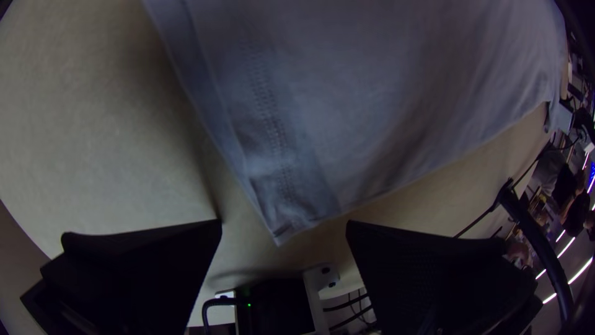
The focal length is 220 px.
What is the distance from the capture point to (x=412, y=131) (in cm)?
10.2

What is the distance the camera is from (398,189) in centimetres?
12.6

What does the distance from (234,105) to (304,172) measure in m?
0.047

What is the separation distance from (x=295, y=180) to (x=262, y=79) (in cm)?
5.2

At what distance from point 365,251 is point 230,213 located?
72 millimetres

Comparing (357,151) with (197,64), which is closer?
(197,64)

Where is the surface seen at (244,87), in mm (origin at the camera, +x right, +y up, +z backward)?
(-15, 32, -78)

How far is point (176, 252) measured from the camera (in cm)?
6.4

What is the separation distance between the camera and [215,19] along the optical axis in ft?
0.197

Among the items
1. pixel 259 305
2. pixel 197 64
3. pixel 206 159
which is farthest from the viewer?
pixel 259 305

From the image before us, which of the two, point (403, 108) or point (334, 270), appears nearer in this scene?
point (403, 108)

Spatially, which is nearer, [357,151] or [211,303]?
[357,151]

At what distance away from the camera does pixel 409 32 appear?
0.232ft

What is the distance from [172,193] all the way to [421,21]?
152mm

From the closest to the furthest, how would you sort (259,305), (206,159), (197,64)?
(197,64)
(206,159)
(259,305)

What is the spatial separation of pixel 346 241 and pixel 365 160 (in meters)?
0.072

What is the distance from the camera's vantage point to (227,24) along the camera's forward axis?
6.2cm

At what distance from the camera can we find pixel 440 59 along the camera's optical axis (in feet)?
0.259

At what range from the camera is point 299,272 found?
165 millimetres

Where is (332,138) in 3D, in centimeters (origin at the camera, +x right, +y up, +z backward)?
(2.2, 1.5, -9.7)

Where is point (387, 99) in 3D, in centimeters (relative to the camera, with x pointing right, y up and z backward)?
(4.9, 3.3, -8.9)

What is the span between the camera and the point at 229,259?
14.0cm

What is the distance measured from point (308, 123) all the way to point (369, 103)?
3.0 centimetres
